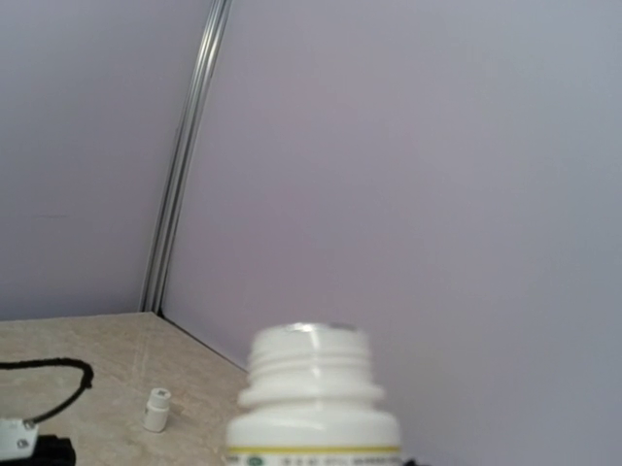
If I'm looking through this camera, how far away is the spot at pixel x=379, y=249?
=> I'd say 74.2 centimeters.
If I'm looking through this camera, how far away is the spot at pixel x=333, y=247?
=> I'd say 79.1 centimeters.
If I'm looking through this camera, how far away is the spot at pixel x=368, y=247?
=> I'd say 75.3 centimeters.
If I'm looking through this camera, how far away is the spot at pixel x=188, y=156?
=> I'd say 100.9 centimeters.
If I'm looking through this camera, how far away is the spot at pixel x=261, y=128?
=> I'd say 89.9 centimeters.
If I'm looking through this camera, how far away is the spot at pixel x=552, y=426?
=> I'd say 57.3 centimeters.
